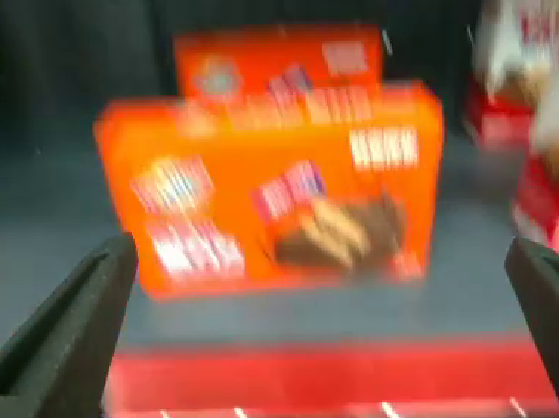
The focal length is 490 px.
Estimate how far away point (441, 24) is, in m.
0.49
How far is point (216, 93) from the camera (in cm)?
45.6
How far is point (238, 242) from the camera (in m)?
0.28
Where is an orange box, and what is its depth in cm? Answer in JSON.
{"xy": [271, 189], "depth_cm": 26.5}
